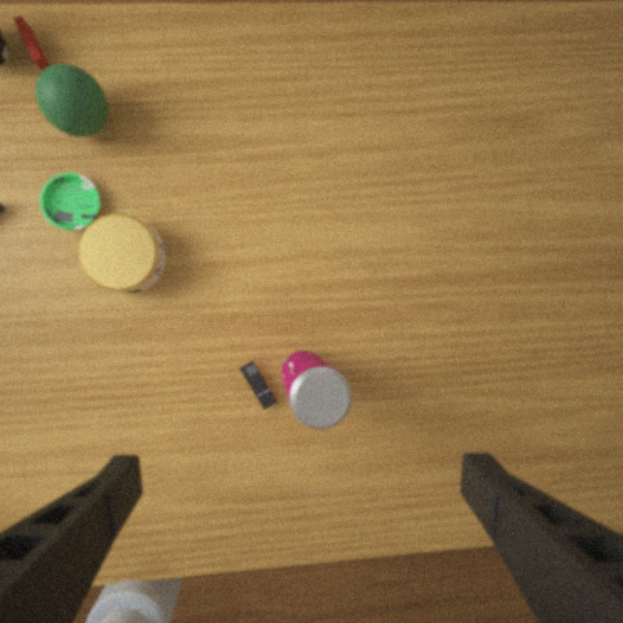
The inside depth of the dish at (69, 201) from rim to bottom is 0.008 m.
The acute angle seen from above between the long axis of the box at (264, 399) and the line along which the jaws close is 61°.
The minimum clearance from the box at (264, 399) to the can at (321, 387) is 0.018 m.
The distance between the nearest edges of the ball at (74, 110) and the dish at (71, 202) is 0.038 m.
